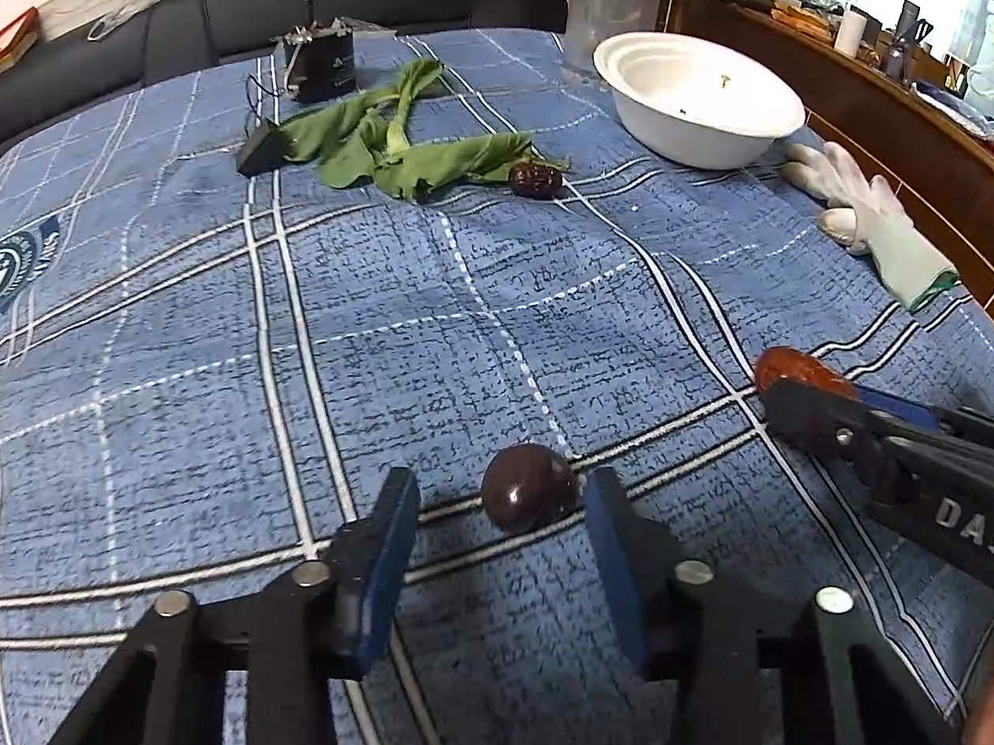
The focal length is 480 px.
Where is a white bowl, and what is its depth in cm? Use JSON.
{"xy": [702, 104], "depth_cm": 31.3}
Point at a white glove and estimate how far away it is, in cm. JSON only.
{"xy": [875, 222], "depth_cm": 22.8}
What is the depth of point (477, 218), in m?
0.214
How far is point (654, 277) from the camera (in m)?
0.187
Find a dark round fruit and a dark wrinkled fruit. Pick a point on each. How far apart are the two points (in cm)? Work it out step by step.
Dark round fruit: pixel (529, 487), depth ~ 12.3 cm
Dark wrinkled fruit: pixel (535, 179), depth ~ 23.2 cm
Gap in the image plane ~ 12.3 cm
Depth gap = 23.2 - 12.3 = 10.9 cm
Straight-line distance = sqrt(gap in the image plane**2 + depth gap**2) = sqrt(12.3**2 + 10.9**2) = 16.4 cm
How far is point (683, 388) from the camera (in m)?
0.166
